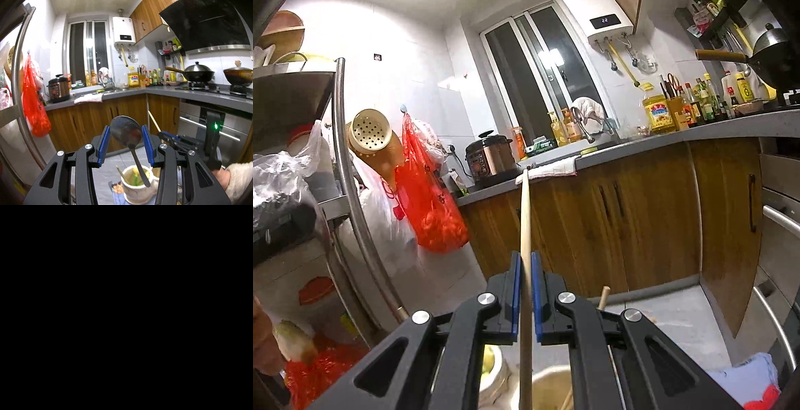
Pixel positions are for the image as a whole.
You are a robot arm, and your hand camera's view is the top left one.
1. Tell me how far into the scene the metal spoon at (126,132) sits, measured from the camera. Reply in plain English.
About 120 millimeters.
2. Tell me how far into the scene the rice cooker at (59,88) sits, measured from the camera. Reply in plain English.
About 854 millimeters.
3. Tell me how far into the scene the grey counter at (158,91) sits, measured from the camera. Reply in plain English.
About 872 millimeters.
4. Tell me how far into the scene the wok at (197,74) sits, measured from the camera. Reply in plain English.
About 630 millimeters.
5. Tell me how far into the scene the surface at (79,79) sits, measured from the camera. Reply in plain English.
About 1444 millimeters.
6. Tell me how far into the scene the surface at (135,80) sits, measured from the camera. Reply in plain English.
About 1442 millimeters.
